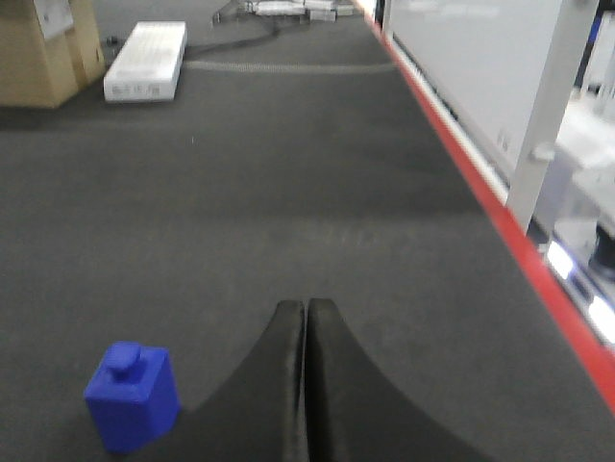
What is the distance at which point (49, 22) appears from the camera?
2.957 ft

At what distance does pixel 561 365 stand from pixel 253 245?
34.6cm

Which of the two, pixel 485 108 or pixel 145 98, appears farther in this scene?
pixel 145 98

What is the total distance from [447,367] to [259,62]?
1.043 metres

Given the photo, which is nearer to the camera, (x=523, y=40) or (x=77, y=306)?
(x=77, y=306)

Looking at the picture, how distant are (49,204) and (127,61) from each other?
555mm

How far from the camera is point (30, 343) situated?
447 millimetres

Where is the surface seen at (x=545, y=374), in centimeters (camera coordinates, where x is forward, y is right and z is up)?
(42.5, 21.0, -14.2)

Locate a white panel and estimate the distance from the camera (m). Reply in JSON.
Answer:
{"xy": [471, 67], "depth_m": 0.858}

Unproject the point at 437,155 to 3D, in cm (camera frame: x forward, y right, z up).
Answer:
(80.8, 21.9, 10.2)

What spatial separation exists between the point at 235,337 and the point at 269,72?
35.00 inches

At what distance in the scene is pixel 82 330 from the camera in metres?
0.461

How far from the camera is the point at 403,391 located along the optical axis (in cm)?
40.9

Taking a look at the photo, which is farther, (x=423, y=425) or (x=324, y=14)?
(x=324, y=14)

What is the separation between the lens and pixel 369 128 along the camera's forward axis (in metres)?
0.907

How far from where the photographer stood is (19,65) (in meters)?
0.894

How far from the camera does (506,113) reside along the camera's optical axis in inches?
27.91

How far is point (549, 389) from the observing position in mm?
412
